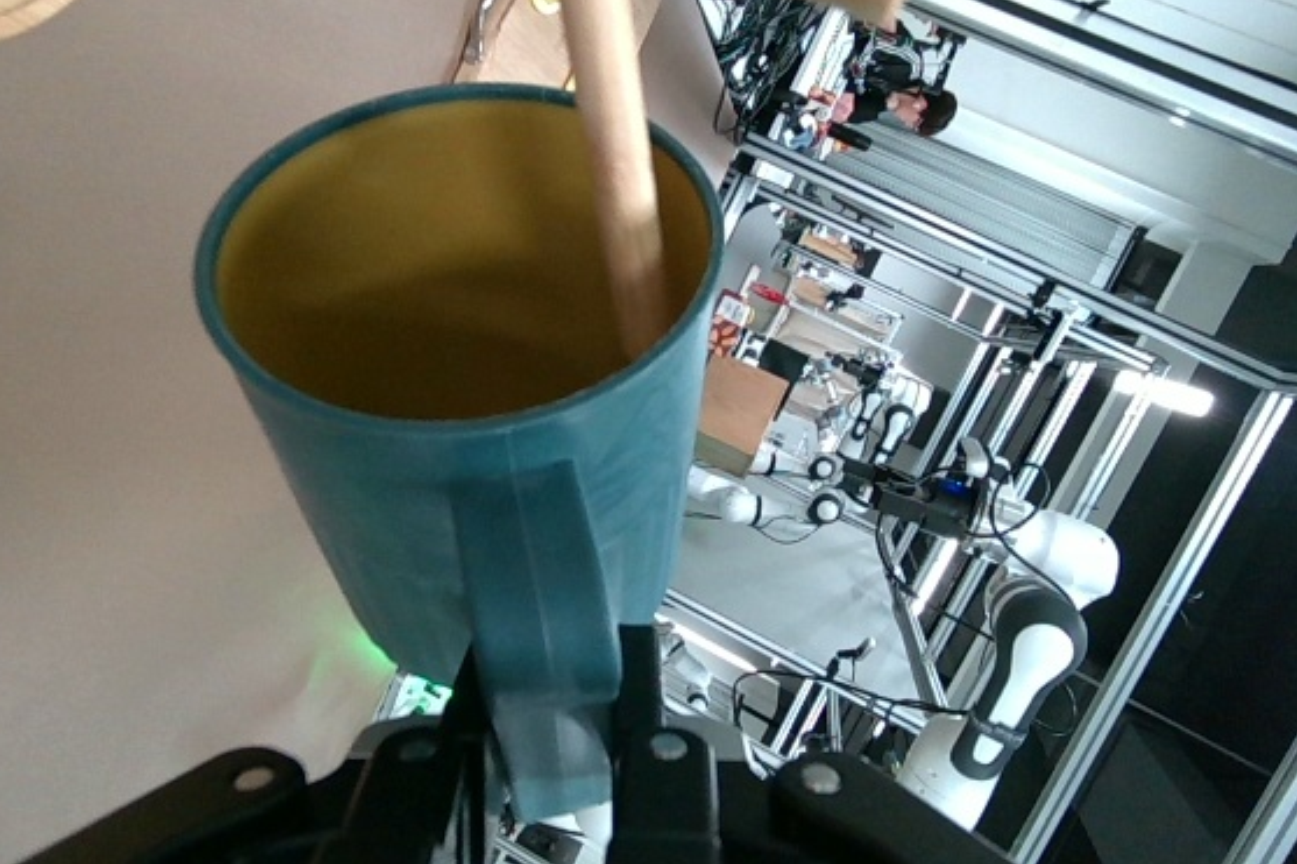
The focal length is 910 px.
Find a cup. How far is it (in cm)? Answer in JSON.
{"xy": [473, 464], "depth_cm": 12.2}
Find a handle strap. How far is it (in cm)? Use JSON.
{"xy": [539, 639], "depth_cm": 11.6}
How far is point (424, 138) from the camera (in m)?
0.162
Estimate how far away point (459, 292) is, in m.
0.183
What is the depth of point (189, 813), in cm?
10.1
